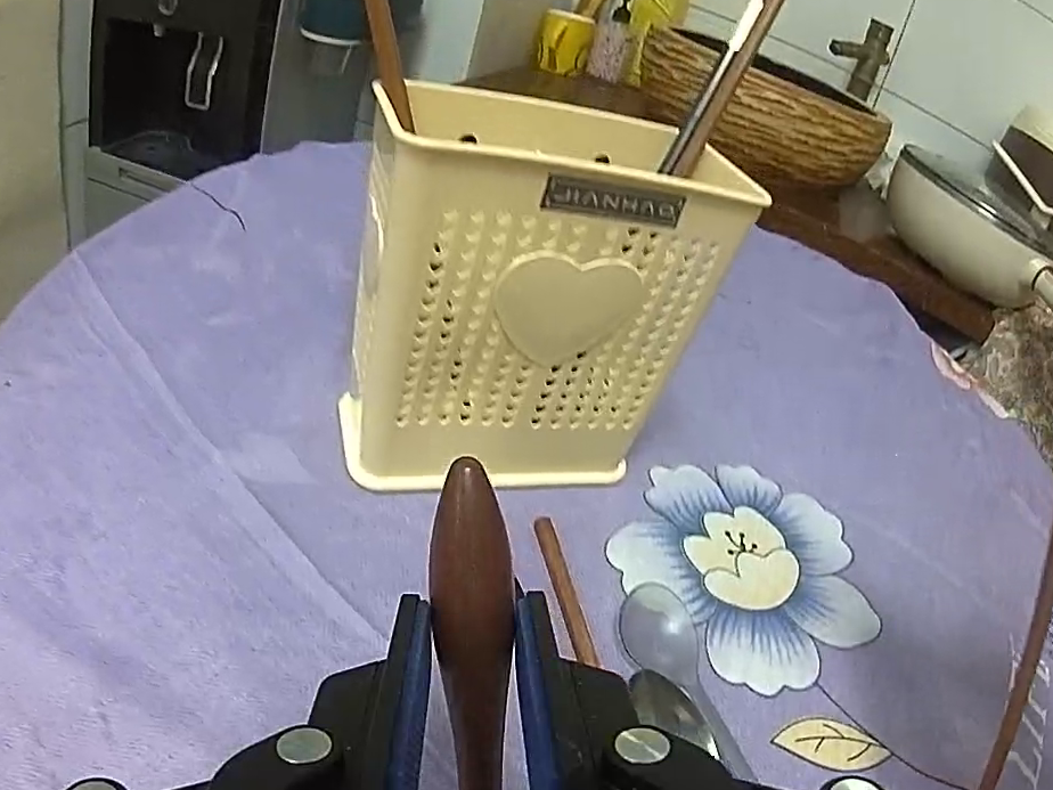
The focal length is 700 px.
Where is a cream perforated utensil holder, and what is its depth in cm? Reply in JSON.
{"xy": [547, 306], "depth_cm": 24.7}
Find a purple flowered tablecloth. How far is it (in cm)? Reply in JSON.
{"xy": [157, 464], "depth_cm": 27.6}
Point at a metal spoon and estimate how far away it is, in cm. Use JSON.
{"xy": [667, 646], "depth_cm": 25.4}
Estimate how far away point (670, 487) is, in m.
0.339
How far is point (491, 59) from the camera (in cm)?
94.3
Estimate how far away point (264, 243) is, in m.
0.416
